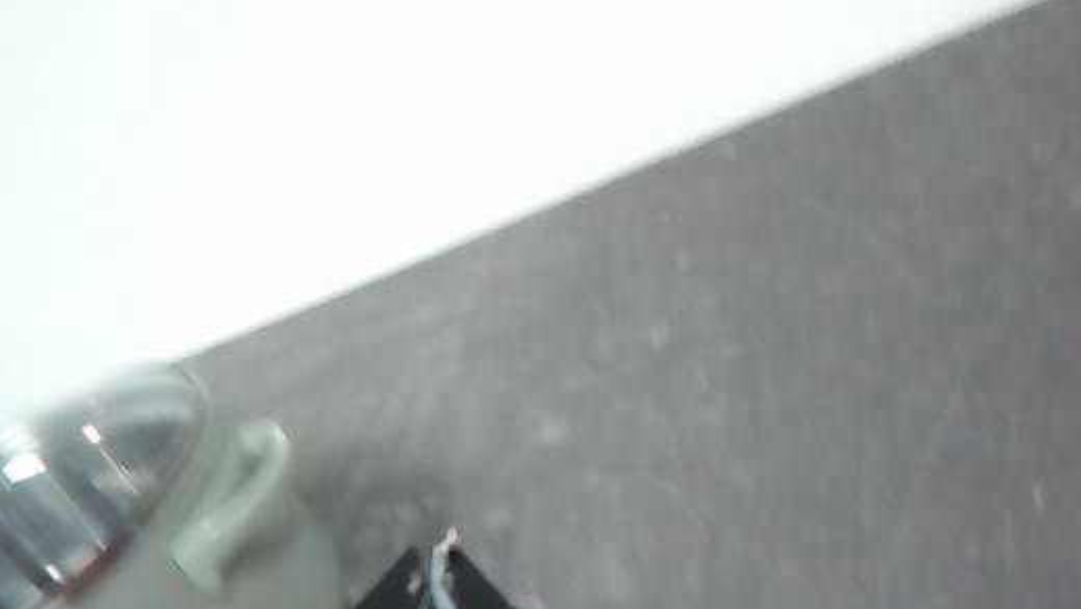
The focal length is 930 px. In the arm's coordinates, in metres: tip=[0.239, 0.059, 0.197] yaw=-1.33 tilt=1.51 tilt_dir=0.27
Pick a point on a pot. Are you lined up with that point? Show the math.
Pot: pixel (84, 580)
Going straight down, the gripper lands: below the picture
Gap right in the picture ≈ -0.158 m
Gap up in the picture ≈ 0.155 m
Picture right, in the arm's axes = (cos(yaw), sin(yaw)) = (cos(-1.33), sin(-1.33)) = (0.238, -0.971)
Picture up, in the arm's axes = (-sin(yaw), cos(yaw)) = (0.971, 0.238)
Move = gap right * picture right + gap up * picture up = -0.158 * (0.238, -0.971) + 0.155 * (0.971, 0.238) = (0.113, 0.190) m
Goal = tip + move = (0.239, 0.059) + (0.113, 0.190) = (0.352, 0.249) m
Length of the move = sqrt(0.113^2 + 0.190^2) = 0.221 m
Lined up (within 0.02 m)? 0.221 >= 0.02, so no
